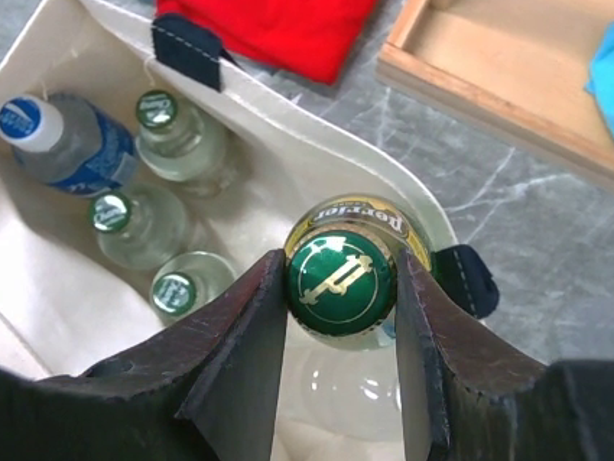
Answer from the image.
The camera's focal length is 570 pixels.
What depth does the camera see pixel x=517, y=185 at? I need it in metres. Reply in plain English. The depth is 0.530 m.
What depth does the camera see pixel x=308, y=138 at? I need it in metres. Reply in plain English. The depth is 0.301 m.
What depth does the camera see pixel x=148, y=191 at? I need it in metres. Reply in plain English. The depth is 0.411 m.
What depth does the camera see pixel x=257, y=36 at? I need it in metres. Reply in plain English. The depth is 0.523 m.
What depth does the camera see pixel x=162, y=181 at? I need it in metres. Reply in plain English. The depth is 0.461 m.
What depth does the camera see pixel x=104, y=68 at? I need it in metres. Reply in plain English. The depth is 0.340 m.
